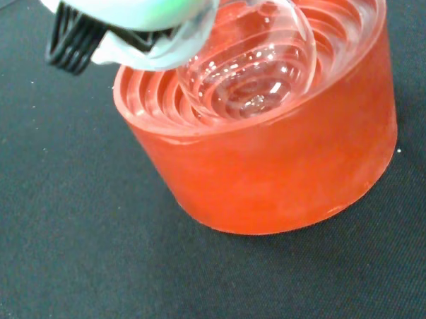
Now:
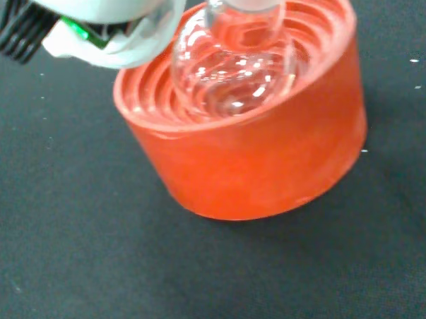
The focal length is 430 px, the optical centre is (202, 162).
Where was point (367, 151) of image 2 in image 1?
[401, 151]
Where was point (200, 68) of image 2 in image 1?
[209, 63]
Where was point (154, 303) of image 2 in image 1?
out of view
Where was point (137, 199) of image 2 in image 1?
[143, 213]
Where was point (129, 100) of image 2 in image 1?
[131, 103]
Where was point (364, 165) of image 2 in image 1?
[401, 167]
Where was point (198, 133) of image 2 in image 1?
[218, 137]
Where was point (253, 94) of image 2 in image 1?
[270, 91]
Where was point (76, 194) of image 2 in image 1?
[75, 210]
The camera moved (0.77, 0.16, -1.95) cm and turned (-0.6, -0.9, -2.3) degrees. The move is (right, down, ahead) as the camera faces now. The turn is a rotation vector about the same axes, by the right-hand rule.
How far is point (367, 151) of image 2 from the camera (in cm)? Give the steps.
Match in image 1: (401, 151)
Lens distortion: small
Corrected for the turn = (401, 151) rotated by (0.6, 0.9, 2.3) degrees = (410, 155)
Parallax in x = 410 - 367 = 43 px
Pixels from centre = 410 - 202 = 208 px
Depth = (focal length × move right - pixels from centre × move ahead) / parallax = (430 × 0.77 - 208 × (-1.95)) / 43 = (331.1 - (-405.6)) / 43 = 736.7 / 43 = 17.1 cm
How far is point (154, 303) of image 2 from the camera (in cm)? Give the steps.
Match in image 1: out of view, so can't triangulate
Depth ≈ 16.0 cm
